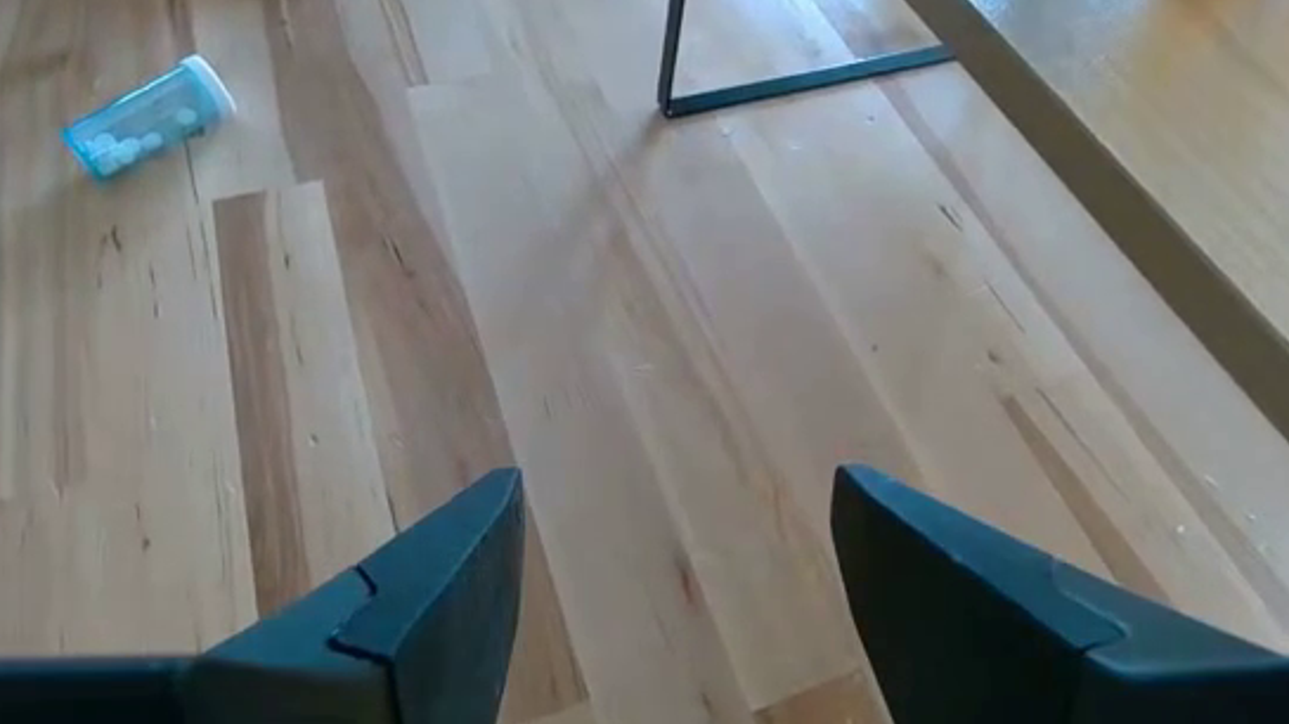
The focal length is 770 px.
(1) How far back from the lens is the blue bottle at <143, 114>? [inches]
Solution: Around 12.2 inches
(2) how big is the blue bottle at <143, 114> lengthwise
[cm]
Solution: Around 6.3 centimetres
